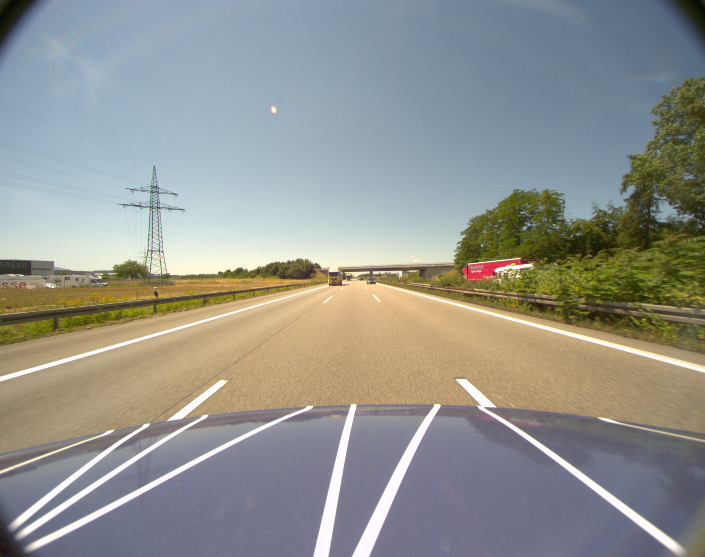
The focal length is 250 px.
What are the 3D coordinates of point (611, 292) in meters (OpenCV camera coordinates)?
(6.50, 0.29, 6.24)

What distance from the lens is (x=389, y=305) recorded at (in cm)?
1387

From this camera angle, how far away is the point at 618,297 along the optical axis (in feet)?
19.8

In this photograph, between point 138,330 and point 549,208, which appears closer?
point 138,330

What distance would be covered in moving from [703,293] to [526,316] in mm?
4352

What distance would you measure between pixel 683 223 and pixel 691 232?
197 centimetres

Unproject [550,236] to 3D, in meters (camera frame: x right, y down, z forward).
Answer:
(33.61, -7.67, 42.32)

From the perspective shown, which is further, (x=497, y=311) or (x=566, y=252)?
(x=566, y=252)

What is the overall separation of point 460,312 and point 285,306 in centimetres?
982

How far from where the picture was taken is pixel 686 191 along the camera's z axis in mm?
32238

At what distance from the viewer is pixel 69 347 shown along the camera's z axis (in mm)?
6703

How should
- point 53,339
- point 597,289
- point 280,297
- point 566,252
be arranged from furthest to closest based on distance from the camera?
point 566,252
point 280,297
point 53,339
point 597,289

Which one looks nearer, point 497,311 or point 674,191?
point 497,311

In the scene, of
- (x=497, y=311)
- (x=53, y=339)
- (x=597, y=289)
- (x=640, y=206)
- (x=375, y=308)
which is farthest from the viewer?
(x=640, y=206)

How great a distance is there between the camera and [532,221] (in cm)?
5038

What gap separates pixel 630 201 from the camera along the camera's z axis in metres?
36.4

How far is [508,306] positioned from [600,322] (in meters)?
3.50

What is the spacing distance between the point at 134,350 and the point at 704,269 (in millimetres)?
12897

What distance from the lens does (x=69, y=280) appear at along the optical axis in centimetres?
5054

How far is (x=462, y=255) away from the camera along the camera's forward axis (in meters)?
66.1

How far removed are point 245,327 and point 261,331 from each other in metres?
1.13

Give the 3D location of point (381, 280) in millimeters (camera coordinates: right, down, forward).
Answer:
(7171, -247, 64384)

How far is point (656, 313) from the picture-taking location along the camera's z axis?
5482mm
